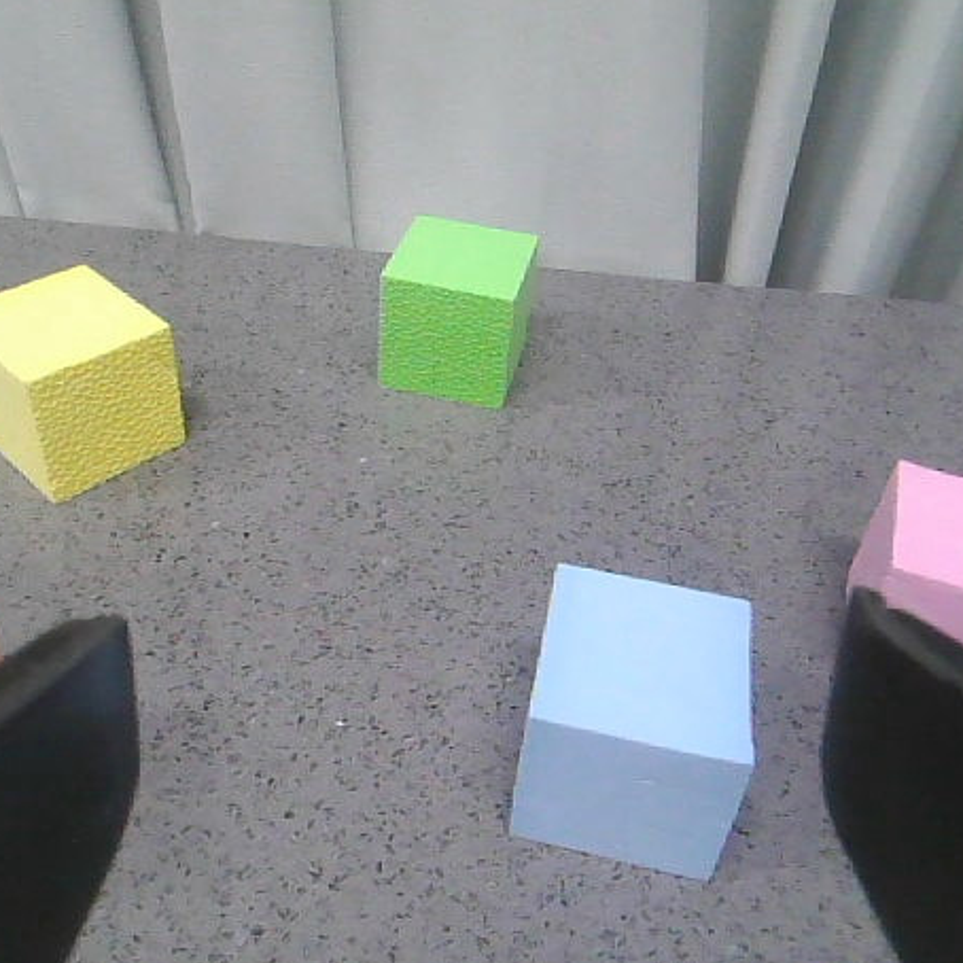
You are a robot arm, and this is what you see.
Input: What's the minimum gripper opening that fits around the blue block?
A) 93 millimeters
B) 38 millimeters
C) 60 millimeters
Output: C
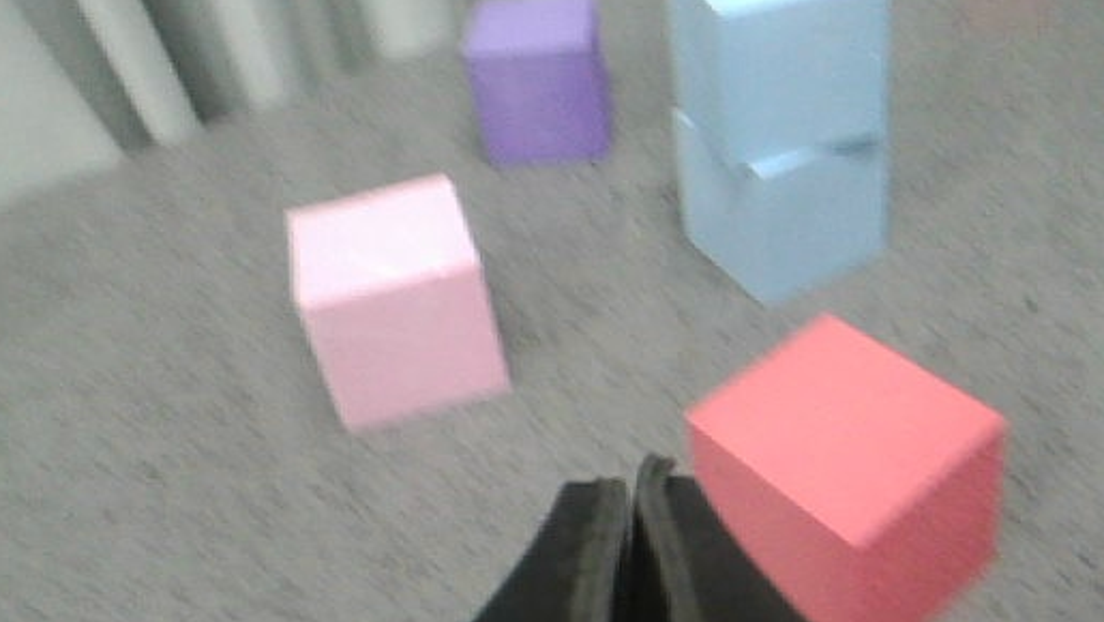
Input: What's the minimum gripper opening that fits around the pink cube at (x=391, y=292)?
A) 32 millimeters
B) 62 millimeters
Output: B
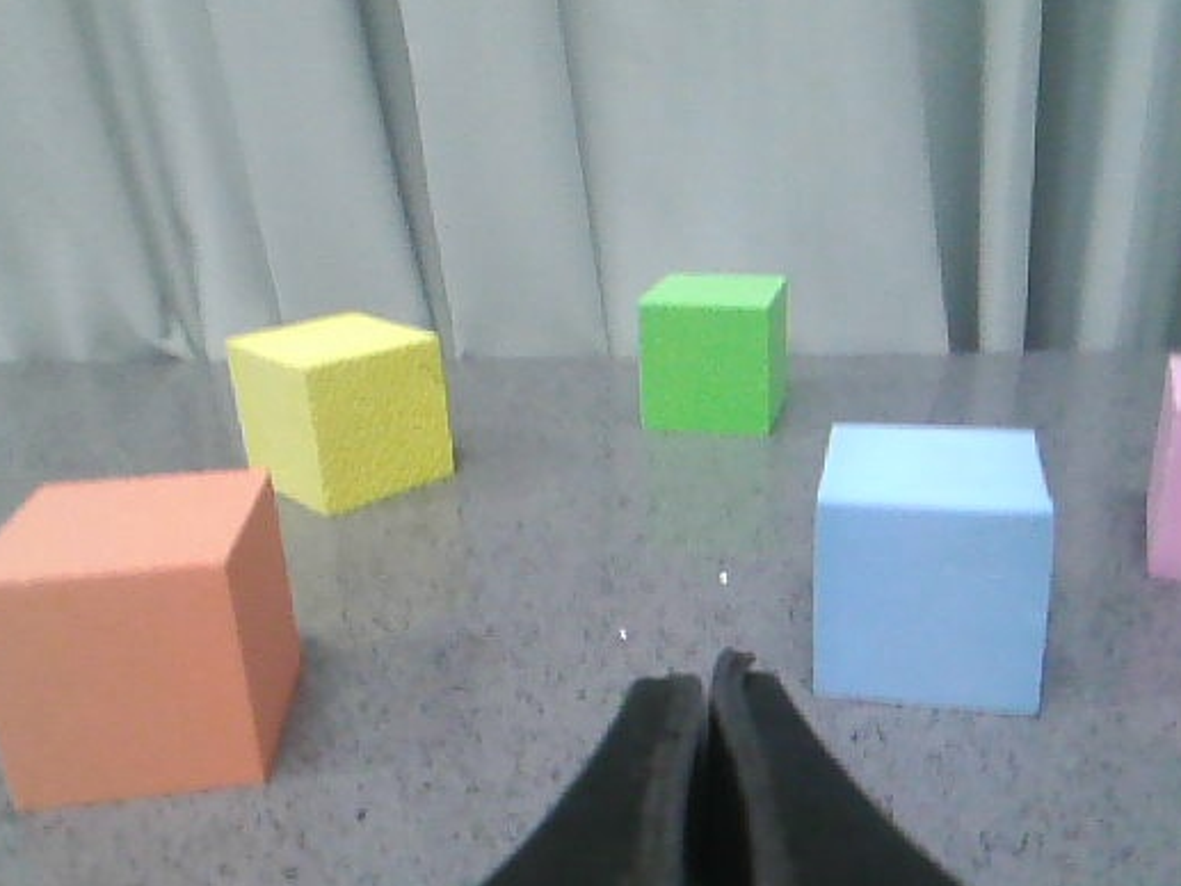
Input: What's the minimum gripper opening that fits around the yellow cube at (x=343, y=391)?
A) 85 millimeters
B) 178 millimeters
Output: A
